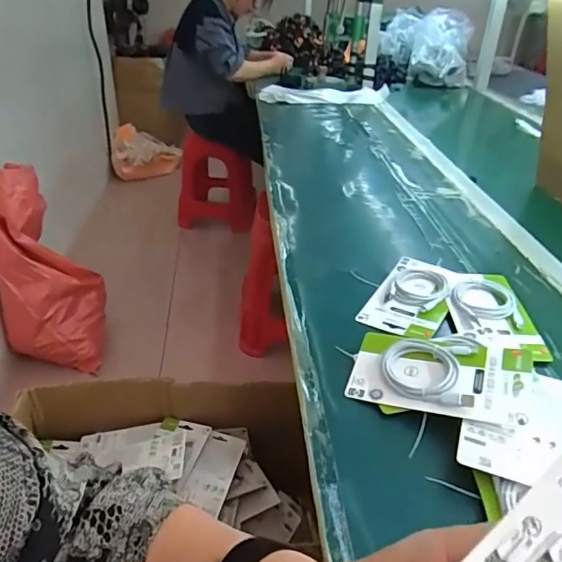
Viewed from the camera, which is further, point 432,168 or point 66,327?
point 66,327

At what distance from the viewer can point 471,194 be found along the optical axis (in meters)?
1.047

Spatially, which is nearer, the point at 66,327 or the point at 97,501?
the point at 97,501

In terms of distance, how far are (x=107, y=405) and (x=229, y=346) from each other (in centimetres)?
135.9

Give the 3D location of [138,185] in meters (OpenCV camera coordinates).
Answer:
(-0.820, -0.552, 2.777)

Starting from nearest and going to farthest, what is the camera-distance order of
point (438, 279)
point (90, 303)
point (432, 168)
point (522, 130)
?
point (438, 279) < point (432, 168) < point (90, 303) < point (522, 130)

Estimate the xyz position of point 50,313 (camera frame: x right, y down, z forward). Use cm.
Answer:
(-71.6, 10.2, 148.5)

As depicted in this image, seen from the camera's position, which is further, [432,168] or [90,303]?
[90,303]

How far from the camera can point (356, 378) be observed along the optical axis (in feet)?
1.800

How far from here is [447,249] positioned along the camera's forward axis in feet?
2.745

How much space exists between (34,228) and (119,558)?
1405 mm

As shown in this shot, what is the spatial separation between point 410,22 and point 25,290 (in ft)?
6.297

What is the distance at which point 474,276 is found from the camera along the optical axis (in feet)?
2.359

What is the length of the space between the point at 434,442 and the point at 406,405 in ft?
0.155

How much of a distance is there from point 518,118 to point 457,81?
294 millimetres

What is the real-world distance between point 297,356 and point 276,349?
1063 millimetres

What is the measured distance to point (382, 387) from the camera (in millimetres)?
531

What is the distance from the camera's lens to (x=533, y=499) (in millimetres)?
163

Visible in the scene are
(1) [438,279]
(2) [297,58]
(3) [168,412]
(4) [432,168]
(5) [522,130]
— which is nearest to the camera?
(1) [438,279]

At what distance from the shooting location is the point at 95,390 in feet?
2.986

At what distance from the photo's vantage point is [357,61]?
189.6 cm

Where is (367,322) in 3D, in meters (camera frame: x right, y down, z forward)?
(0.116, 0.056, 0.655)

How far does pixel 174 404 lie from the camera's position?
923 millimetres
